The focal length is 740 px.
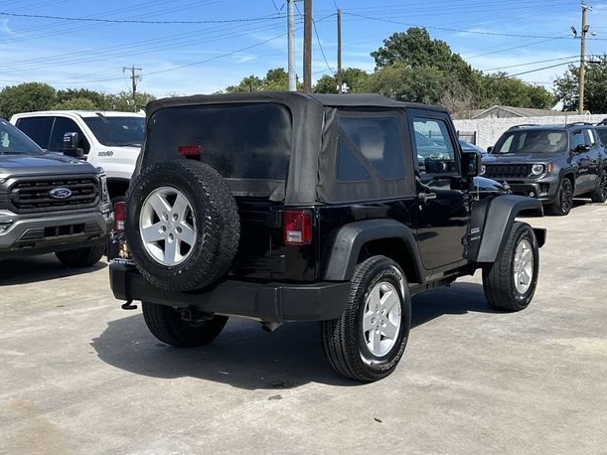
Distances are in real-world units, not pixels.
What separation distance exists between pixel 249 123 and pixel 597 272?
5868 millimetres

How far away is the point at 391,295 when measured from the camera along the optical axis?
17.1ft

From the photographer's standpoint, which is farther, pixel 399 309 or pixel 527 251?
pixel 527 251

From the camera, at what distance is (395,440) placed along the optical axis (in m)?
4.08

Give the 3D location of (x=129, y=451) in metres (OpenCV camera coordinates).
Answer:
(-0.94, 1.21, 3.98)

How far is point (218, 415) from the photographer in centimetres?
451

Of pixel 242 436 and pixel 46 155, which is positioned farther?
pixel 46 155

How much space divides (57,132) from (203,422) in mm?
8511

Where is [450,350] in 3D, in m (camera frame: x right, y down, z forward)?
(1.16, 0.97, 5.85)

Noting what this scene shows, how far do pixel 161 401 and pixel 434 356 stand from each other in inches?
84.3

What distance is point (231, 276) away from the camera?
488cm

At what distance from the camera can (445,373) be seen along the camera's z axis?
5.27 meters

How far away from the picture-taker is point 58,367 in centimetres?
561

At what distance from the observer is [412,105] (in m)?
5.93

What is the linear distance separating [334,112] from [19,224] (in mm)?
4818

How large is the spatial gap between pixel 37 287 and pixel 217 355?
377cm

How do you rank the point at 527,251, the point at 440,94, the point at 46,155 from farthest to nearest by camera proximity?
1. the point at 440,94
2. the point at 46,155
3. the point at 527,251

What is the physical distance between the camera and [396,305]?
525 centimetres

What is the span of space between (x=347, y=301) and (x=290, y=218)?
2.18 feet

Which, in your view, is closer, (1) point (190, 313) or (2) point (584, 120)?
(1) point (190, 313)

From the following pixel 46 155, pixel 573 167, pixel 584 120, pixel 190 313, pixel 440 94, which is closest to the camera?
pixel 190 313

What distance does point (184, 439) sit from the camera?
413cm

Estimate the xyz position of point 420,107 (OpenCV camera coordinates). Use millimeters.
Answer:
(961, -981, 6055)
